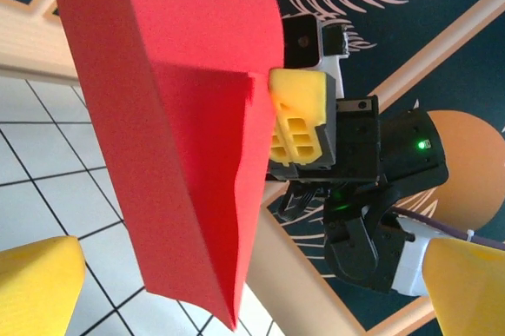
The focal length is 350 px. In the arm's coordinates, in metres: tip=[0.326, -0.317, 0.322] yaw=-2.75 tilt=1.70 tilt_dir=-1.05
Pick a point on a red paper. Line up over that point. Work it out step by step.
Red paper: at (166, 2)
Going straight down, the gripper lands: below the image
Gap right in the image ~ -0.073 m
Gap up in the image ~ 0.064 m
Image right, in the arm's axes = (cos(yaw), sin(yaw)) = (cos(-2.75), sin(-2.75)) = (-0.924, -0.382)
Image up, in the arm's axes = (-sin(yaw), cos(yaw)) = (0.382, -0.924)
Move = gap right * image right + gap up * image up = -0.073 * (-0.924, -0.382) + 0.064 * (0.382, -0.924) = (0.092, -0.031) m
New position = tip + move = (0.326, -0.317) + (0.092, -0.031) = (0.418, -0.348) m
Length of the move = sqrt(0.092**2 + (-0.031)**2) = 0.097 m
Lined up before the move (within 0.02 m)? 0.097 >= 0.02, so no
